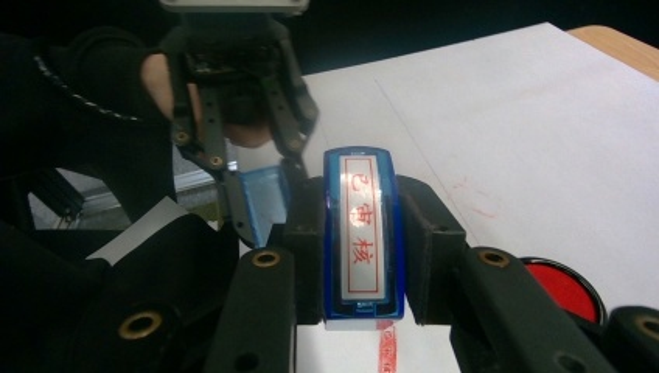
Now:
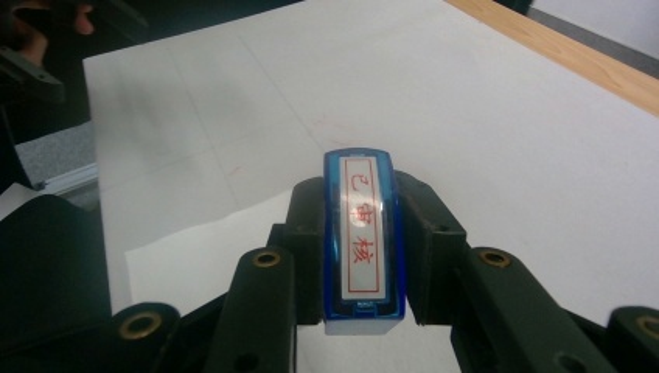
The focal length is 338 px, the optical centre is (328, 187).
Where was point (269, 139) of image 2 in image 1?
hidden
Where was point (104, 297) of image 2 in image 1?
hidden
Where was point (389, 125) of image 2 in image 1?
[542, 201]
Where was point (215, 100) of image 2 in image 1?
[350, 144]
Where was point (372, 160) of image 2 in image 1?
moved
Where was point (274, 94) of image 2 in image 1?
[411, 146]
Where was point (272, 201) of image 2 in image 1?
hidden
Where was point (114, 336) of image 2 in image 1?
on the gripper
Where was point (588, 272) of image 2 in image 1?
out of view
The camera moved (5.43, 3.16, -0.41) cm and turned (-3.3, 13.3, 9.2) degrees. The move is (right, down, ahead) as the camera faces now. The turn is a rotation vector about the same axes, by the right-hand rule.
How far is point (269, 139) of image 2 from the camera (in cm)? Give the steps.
Same point in image 1: hidden, so can't triangulate
Estimated depth ~ 33.4 cm
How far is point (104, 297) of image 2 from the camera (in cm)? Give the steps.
Same point in image 1: hidden, so can't triangulate
Estimated depth ~ 26.1 cm
